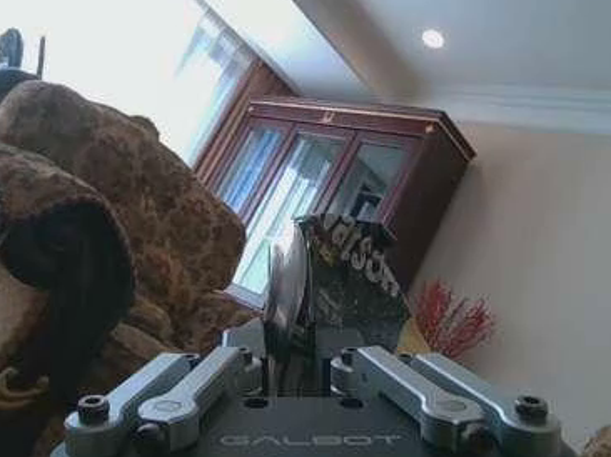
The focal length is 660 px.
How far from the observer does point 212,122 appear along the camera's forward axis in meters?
4.277

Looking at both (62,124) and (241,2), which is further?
(241,2)

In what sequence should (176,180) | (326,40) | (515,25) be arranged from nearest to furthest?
(176,180) < (515,25) < (326,40)

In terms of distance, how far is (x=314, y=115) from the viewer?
3893mm

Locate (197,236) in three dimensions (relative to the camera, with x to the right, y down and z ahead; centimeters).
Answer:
(-35.7, 2.4, 213.0)

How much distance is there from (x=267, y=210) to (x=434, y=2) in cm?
149.5

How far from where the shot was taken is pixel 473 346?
10.146ft

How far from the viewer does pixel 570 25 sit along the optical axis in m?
2.985

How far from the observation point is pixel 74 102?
5.751ft

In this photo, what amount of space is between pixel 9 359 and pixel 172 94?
3091mm

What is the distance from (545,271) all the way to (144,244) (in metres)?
1.994

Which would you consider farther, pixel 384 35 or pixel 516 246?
pixel 384 35

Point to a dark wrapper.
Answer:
(343, 267)

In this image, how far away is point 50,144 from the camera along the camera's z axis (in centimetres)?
170.7

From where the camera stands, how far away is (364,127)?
3612 mm

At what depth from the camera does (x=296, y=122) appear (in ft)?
13.071

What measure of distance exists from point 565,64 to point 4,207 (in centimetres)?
292.3

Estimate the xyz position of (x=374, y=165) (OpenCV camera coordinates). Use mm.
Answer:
(361, -336, 3505)
